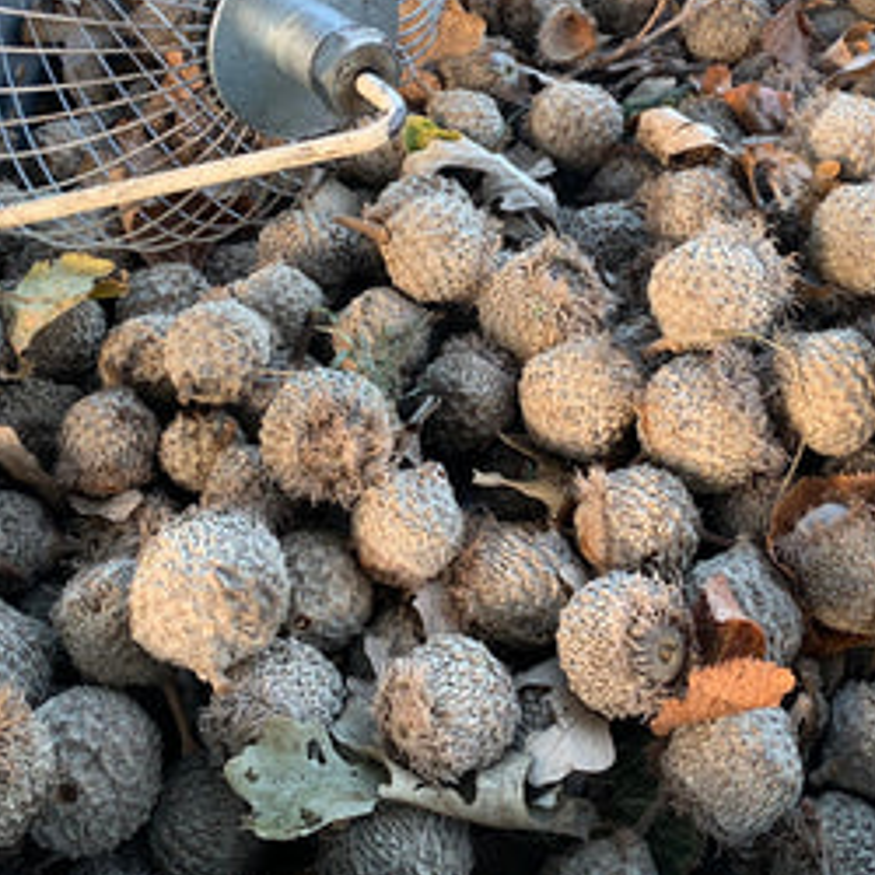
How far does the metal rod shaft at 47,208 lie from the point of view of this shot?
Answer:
24 inches.
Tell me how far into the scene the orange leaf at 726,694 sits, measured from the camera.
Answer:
22 inches.
